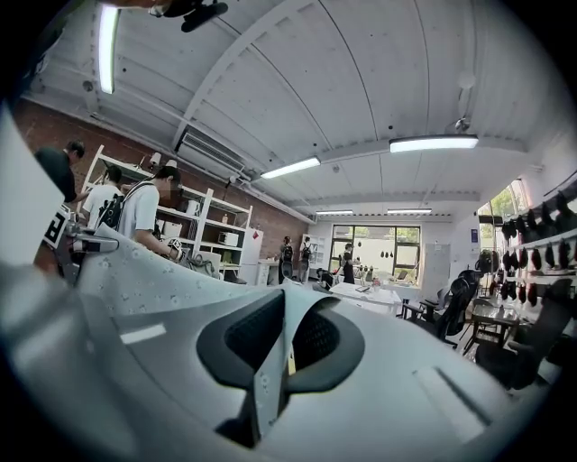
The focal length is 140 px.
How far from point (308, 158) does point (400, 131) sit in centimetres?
141.6

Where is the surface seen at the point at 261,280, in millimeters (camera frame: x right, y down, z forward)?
(-714, 1455, 3495)

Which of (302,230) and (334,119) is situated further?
(302,230)

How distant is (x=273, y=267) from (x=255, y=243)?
127.7 cm

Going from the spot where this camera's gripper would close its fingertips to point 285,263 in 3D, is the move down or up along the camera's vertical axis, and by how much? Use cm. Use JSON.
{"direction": "down", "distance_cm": 89.0}

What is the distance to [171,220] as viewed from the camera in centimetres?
224.3

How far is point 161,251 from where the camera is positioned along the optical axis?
747mm

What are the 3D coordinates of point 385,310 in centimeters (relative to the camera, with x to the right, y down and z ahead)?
(122.3, 106.8, 134.2)

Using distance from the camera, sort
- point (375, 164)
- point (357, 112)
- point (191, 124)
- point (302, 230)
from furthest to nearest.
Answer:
point (302, 230)
point (375, 164)
point (191, 124)
point (357, 112)

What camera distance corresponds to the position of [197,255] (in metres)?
2.074

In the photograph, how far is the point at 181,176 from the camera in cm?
236.0

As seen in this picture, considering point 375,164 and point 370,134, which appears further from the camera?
point 375,164

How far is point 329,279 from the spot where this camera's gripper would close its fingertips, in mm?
3539

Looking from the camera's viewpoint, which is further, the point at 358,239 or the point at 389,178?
the point at 358,239

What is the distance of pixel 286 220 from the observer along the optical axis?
17.105 feet

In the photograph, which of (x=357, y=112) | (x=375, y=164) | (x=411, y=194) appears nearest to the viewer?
(x=357, y=112)

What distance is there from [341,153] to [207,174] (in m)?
2.858

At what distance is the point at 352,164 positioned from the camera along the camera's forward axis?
2.362 m

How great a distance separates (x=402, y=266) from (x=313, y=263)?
3.474 meters

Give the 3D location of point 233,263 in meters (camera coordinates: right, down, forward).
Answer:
(-1.269, 0.844, 2.943)

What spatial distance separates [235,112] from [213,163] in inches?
49.33

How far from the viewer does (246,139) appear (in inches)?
83.24

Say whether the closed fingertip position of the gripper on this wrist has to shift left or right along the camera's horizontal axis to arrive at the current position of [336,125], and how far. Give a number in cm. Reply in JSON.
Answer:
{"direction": "right", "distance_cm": 68.4}

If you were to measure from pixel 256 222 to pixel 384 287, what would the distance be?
11.943 ft

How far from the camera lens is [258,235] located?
130.03 inches

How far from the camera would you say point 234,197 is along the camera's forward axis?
3.444m

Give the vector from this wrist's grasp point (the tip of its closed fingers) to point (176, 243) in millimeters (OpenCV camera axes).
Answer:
(-836, 75, 746)
